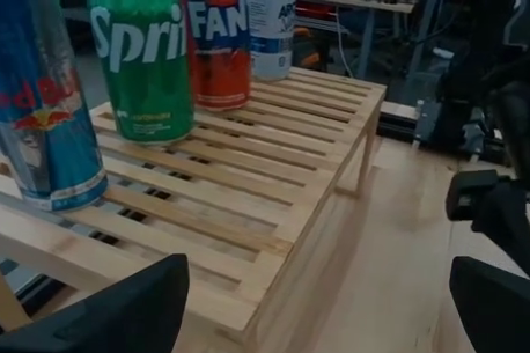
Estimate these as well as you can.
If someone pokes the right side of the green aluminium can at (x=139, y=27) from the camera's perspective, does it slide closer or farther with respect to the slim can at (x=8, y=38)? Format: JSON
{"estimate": "closer"}
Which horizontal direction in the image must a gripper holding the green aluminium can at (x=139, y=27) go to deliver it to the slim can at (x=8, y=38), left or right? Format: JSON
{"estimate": "left"}
